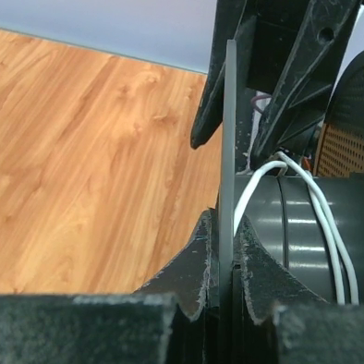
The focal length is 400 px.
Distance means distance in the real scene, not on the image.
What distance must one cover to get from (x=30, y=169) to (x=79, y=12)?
0.42m

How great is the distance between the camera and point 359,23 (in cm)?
72.1

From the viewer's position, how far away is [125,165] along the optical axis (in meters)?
0.62

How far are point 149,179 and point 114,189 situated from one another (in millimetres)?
52

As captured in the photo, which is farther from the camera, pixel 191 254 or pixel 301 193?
pixel 301 193

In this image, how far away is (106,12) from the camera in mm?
841

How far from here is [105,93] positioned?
0.73 m

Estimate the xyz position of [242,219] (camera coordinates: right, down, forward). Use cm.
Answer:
(2.1, 1.3, 13.7)

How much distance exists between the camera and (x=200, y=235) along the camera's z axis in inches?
4.54

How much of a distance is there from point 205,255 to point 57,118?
62.4 cm

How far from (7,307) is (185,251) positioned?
69 mm

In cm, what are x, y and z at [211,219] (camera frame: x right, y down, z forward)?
(1.0, 1.2, 13.2)

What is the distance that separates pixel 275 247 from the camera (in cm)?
15.0

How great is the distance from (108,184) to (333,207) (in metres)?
0.47

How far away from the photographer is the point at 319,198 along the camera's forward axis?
15.5cm

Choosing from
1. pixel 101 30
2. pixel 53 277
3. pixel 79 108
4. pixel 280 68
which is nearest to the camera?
pixel 280 68

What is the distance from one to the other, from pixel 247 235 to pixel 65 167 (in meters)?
0.53

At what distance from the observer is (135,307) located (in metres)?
0.04

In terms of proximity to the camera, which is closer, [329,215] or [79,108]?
[329,215]

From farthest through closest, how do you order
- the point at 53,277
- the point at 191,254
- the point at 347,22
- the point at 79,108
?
the point at 79,108
the point at 53,277
the point at 347,22
the point at 191,254

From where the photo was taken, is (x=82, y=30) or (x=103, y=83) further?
(x=82, y=30)

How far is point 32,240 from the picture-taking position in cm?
52.8

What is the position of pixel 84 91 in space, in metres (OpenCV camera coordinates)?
(-0.170, -0.162, 0.729)
